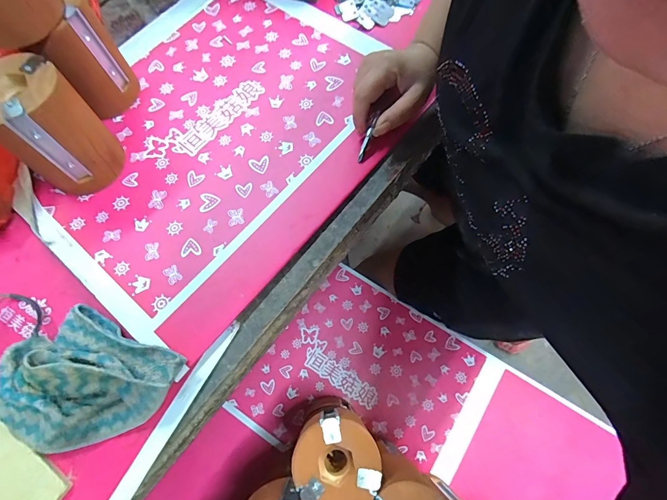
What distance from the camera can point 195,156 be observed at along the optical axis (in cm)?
35.7

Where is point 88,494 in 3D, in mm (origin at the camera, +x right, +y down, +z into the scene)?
(-194, 193, 246)

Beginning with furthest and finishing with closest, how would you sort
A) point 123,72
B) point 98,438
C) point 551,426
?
1. point 551,426
2. point 123,72
3. point 98,438

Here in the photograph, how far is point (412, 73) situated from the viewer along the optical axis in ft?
1.073

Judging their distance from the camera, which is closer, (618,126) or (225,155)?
(618,126)

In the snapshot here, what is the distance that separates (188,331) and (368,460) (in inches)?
7.69

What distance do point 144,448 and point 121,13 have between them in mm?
535

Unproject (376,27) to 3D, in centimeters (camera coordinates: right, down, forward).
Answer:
(5.2, -27.5, 42.5)

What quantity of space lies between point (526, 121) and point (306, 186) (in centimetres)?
19.6

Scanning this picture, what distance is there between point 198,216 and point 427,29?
303 mm

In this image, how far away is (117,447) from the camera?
256 mm

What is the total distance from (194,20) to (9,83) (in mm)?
245

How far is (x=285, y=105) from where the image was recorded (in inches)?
15.09

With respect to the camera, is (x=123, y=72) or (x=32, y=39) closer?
(x=32, y=39)

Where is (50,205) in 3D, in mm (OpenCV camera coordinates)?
(-293, -46, 330)

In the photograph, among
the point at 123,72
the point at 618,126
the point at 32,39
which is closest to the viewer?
the point at 618,126

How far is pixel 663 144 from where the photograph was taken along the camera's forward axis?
5.56 inches

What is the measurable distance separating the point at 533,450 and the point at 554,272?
39.9 cm

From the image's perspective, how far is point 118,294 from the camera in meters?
0.293

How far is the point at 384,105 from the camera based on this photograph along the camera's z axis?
33.9cm

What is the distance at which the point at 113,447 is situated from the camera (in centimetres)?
25.6

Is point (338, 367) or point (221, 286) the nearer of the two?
point (221, 286)

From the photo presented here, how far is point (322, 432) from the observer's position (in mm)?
295
